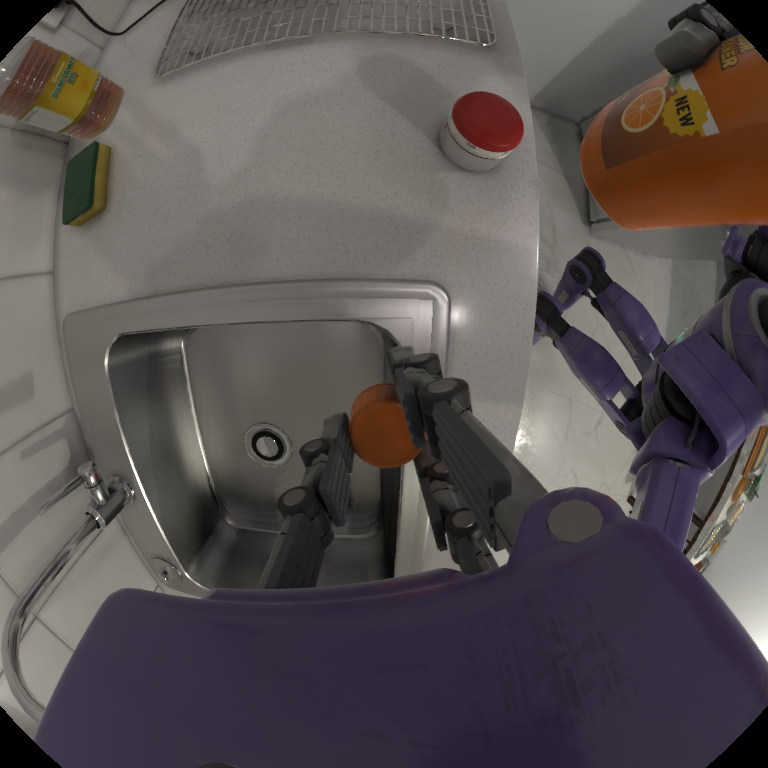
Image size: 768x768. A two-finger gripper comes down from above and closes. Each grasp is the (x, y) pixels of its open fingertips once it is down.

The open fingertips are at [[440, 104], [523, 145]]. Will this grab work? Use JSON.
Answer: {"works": true}

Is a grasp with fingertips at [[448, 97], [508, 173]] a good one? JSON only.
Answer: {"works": true}

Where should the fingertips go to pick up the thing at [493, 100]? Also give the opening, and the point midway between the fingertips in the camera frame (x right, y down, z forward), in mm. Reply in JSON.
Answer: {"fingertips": [[438, 107], [518, 160]], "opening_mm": 83, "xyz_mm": [82, -214, 185]}

